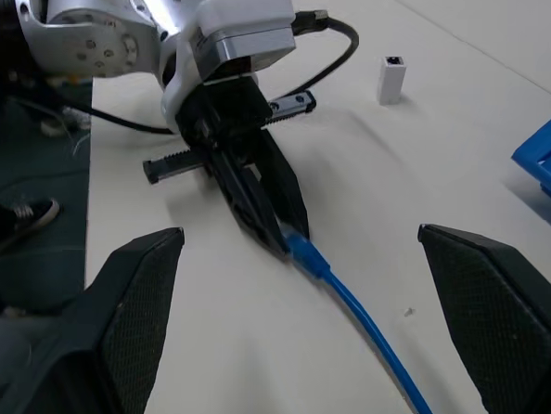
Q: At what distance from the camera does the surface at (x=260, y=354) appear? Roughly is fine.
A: 18 centimetres
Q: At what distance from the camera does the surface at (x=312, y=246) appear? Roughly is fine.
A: 21 centimetres
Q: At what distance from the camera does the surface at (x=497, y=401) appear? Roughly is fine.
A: 7 centimetres
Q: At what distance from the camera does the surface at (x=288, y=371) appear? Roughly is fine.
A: 18 centimetres
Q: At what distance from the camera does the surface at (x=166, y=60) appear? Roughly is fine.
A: 22 centimetres
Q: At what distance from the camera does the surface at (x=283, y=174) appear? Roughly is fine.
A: 22 centimetres
